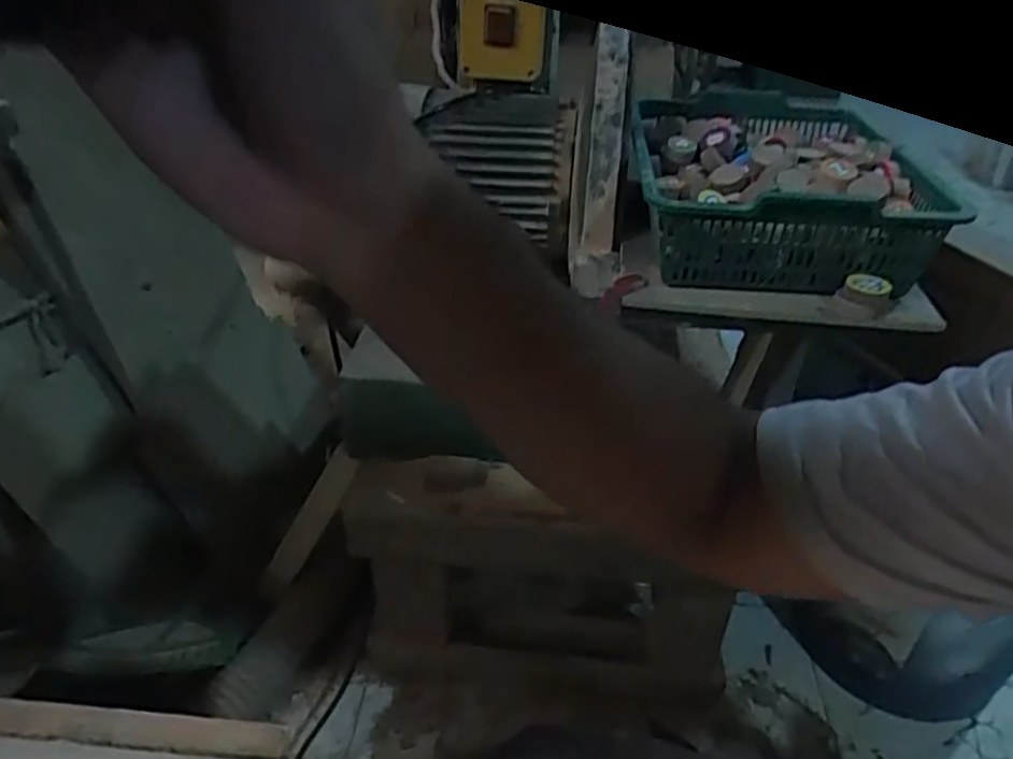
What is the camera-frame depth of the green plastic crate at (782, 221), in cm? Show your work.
Edges: (643, 197), (975, 214)
Actual span across the line of sight ≈ 29.8 cm
Apparent span = sqrt((975 - 643)^2 + (214 - 197)^2) = 332 px
Focal length ≈ 720 px
Distance = focal length * actual span / apparent span = 720 * 29.8 / 332 = 64.6 cm
